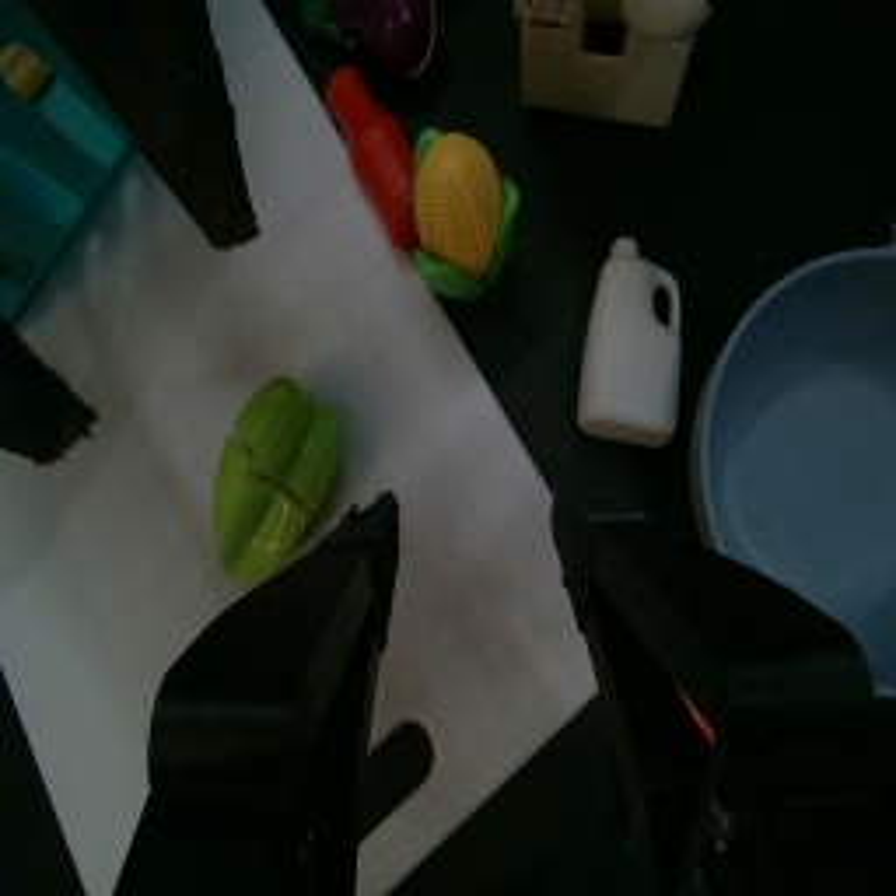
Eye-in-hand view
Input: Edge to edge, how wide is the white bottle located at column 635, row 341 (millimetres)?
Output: 39
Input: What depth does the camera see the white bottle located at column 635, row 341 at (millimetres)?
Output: 234
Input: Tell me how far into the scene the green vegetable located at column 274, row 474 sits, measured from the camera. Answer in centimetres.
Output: 23.4
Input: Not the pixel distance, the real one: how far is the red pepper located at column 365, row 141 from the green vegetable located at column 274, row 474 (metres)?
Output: 0.127
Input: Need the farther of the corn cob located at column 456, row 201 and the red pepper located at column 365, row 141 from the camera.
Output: red pepper
